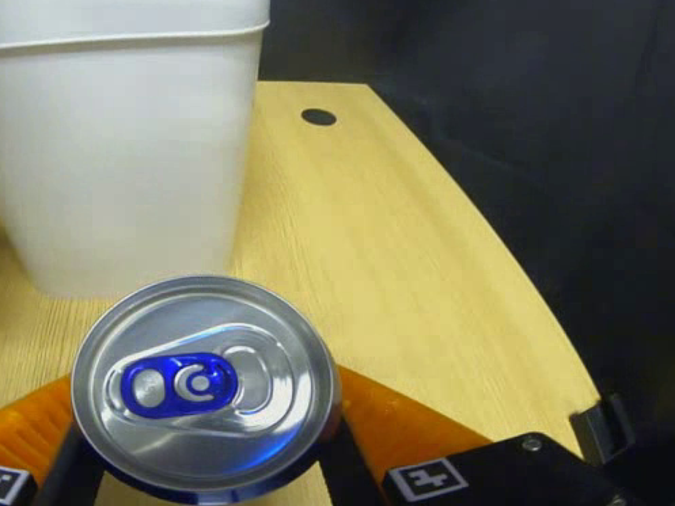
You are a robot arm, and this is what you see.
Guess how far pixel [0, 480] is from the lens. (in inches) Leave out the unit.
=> 2.2
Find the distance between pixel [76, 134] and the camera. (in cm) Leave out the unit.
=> 19.0
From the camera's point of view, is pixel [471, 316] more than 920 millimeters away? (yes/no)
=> no
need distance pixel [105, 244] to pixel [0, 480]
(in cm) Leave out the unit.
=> 24.0
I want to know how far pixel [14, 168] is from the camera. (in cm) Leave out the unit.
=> 19.2
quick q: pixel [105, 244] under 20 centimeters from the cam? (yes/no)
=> no
